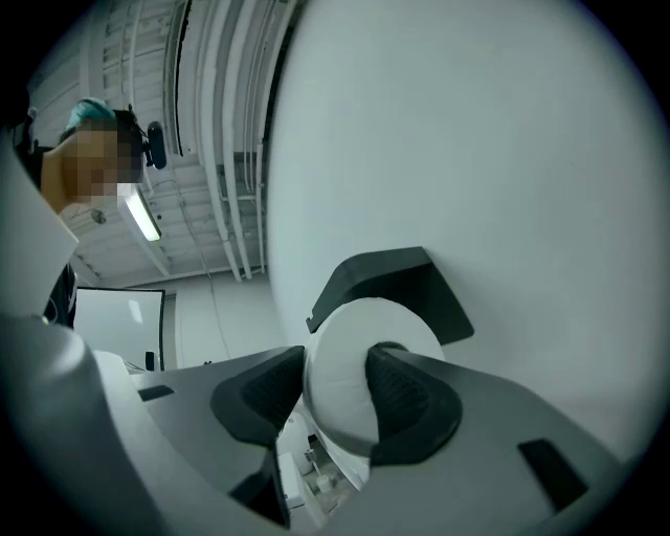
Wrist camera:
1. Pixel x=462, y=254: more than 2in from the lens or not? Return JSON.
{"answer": true}
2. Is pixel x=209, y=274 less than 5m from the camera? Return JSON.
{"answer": true}
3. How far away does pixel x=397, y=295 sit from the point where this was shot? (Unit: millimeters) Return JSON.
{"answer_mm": 183}
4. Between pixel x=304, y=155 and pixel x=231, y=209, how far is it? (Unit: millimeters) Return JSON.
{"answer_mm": 1386}
